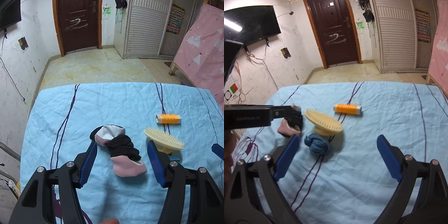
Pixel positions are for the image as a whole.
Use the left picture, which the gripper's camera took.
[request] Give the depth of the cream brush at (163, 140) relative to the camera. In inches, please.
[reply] roughly 5.4 inches
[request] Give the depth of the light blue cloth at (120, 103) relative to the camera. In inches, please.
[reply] roughly 8.8 inches
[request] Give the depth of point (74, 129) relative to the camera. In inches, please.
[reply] roughly 7.5 inches
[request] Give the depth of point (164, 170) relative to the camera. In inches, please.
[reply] roughly 2.5 inches
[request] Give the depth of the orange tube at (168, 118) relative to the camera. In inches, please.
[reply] roughly 7.4 inches
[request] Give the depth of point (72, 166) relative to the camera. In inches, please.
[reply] roughly 2.8 inches
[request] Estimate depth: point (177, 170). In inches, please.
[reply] roughly 2.3 inches
